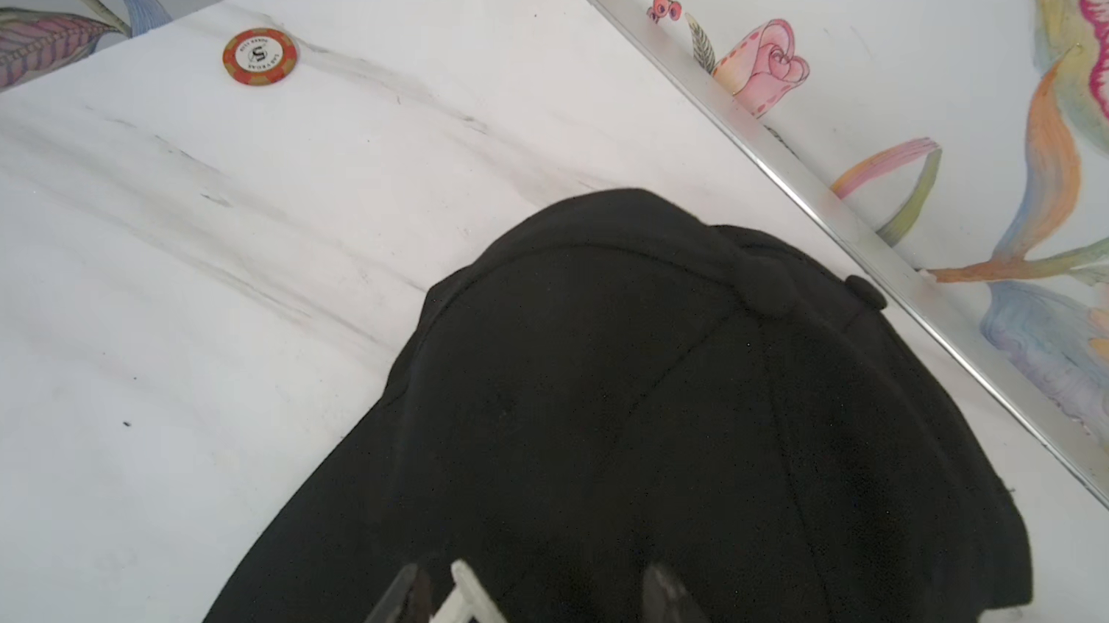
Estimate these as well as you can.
What would you say the width of the orange poker chip is? In cm, please. Number only. -> 4.1
Could you estimate how far the orange poker chip is from the camera? In cm, please. Number only. -> 28.9
